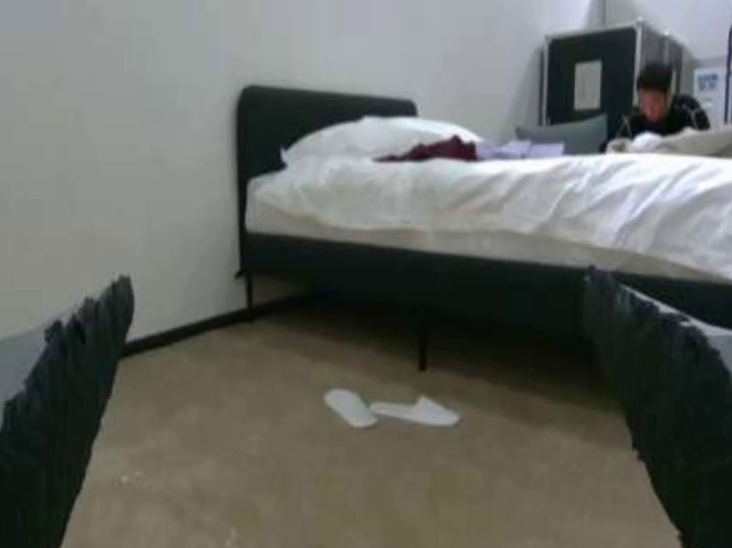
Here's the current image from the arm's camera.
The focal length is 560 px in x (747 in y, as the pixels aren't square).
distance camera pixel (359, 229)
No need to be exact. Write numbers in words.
two hundred twelve centimetres
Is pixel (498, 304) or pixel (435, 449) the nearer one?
pixel (435, 449)
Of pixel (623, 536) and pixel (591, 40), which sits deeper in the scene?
pixel (591, 40)
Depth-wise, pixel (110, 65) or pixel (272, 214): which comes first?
pixel (110, 65)
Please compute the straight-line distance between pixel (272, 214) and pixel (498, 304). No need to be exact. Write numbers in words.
one hundred five centimetres
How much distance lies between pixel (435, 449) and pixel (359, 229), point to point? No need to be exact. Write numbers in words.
eighty centimetres
